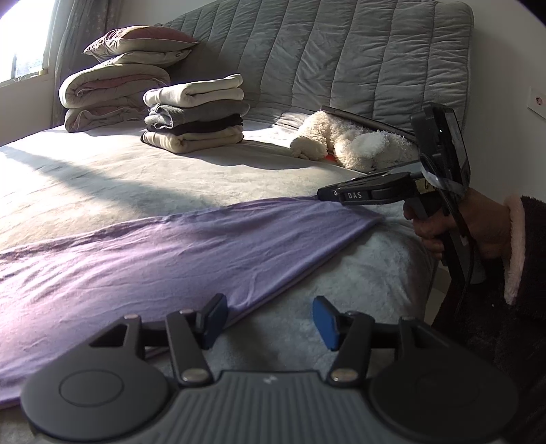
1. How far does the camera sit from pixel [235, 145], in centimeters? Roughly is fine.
Around 55cm.
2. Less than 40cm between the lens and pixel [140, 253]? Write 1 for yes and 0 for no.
1
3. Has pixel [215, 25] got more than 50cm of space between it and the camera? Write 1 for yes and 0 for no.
1
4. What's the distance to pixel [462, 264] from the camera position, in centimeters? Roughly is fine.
Around 21cm.
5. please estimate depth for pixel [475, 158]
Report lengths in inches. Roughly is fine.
Around 20in.
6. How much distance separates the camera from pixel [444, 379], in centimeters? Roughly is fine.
Around 5cm.
